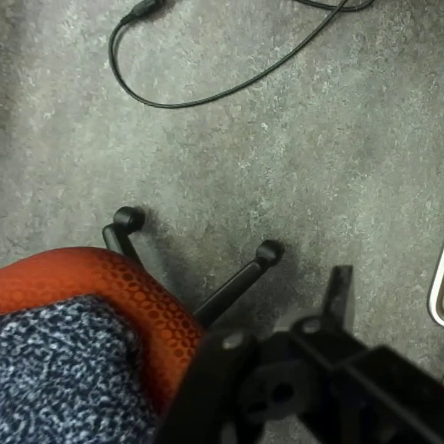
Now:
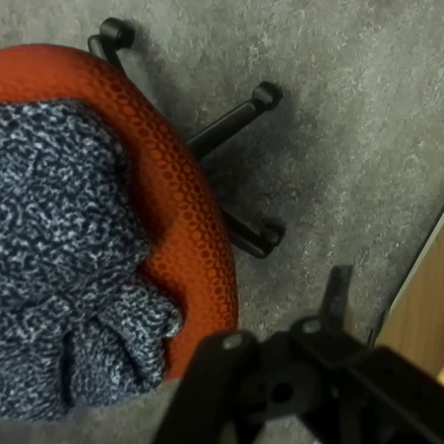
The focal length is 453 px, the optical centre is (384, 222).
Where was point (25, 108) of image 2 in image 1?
[43, 312]
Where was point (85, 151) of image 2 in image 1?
[97, 345]
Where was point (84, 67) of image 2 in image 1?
[98, 263]
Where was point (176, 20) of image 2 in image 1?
[182, 199]
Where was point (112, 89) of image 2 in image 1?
[124, 279]
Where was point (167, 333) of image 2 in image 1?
out of view
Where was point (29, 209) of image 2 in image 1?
[42, 415]
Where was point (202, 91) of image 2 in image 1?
[209, 257]
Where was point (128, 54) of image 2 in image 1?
[139, 236]
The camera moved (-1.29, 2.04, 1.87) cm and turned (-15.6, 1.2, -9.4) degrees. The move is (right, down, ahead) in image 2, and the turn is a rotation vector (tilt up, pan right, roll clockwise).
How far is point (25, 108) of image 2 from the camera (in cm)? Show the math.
Match in image 1: (43, 312)
Lens distortion: small
Corrected for the turn = (43, 312) rotated by (15.6, -1.2, 9.4) degrees = (28, 130)
Parallax in y = 130 - 108 = 22 px
Pixels from centre = 130 - 222 = -92 px
Depth = (focal length * move down - pixels from centre * move ahead) / parallax = (453 * 2.04 - (-92) * 1.87) / 22 = (924.12 - (-172.04)) / 22 = 1096.16 / 22 = 49.8 cm
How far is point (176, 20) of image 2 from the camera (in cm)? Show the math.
Match in image 1: (182, 199)
Lens distortion: small
Corrected for the turn = (182, 199) rotated by (15.6, -1.2, 9.4) degrees = (175, 33)
Parallax in y = 33 - 20 = 13 px
Pixels from centre = 33 - 222 = -189 px
Depth = (focal length * move down - pixels from centre * move ahead) / parallax = (453 * 2.04 - (-189) * 1.87) / 13 = (924.12 - (-353.43)) / 13 = 1277.55 / 13 = 98.3 cm
